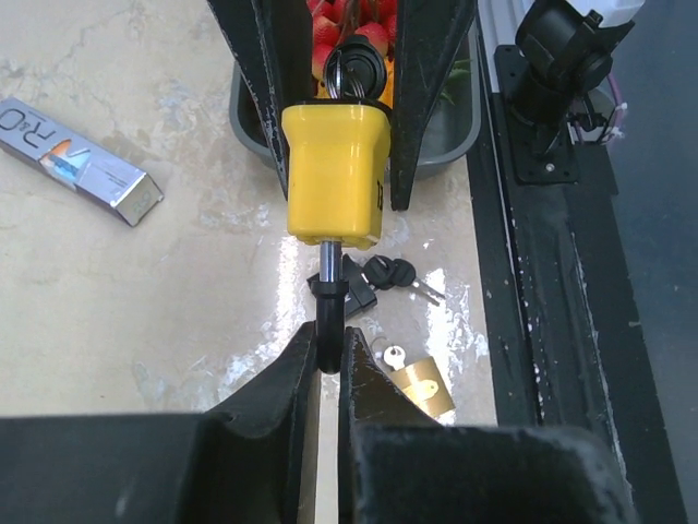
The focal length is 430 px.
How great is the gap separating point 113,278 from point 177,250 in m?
0.067

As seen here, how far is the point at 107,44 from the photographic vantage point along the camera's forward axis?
20.86 inches

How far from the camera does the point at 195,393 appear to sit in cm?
38.6

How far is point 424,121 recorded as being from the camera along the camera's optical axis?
12.2 cm

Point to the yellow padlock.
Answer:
[332,169]

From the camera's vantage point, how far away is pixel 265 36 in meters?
0.111

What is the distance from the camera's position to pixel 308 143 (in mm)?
115

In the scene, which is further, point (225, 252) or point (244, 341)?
point (225, 252)

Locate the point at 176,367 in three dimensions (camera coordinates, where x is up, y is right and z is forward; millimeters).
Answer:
(-95, -167, 394)

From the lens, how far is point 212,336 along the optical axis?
0.405 m

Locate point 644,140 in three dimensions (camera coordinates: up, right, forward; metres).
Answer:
(0.146, 0.337, 0.492)

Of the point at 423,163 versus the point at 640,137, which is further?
the point at 640,137

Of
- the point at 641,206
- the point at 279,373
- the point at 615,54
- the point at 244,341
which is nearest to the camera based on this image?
the point at 279,373

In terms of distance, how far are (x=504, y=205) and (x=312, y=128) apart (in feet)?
1.305

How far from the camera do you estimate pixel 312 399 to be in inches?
4.83

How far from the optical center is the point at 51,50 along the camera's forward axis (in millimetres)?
523

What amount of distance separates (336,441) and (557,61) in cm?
39.9

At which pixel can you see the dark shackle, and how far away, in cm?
(331, 317), 12.4 cm

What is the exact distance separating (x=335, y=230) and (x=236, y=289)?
0.330 meters
